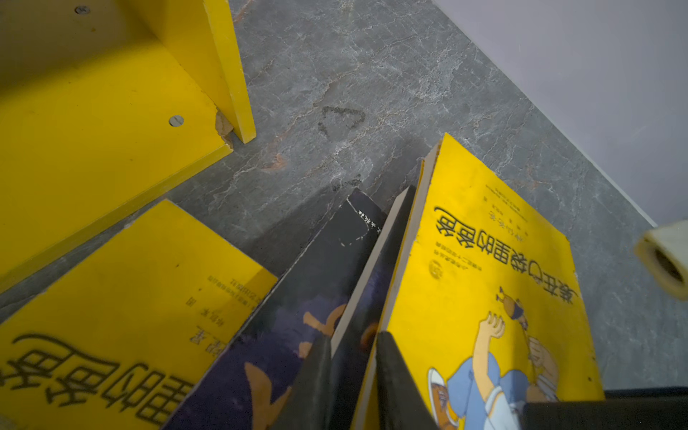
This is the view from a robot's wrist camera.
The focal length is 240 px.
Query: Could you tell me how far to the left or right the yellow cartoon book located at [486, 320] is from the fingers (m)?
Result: 0.076 right
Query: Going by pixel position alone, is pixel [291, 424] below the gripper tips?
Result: yes
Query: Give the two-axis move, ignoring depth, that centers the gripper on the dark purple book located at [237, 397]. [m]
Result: 0.042 left, 0.014 down
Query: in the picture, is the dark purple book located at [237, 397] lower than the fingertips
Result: yes
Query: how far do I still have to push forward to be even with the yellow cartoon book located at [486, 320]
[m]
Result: 0.030
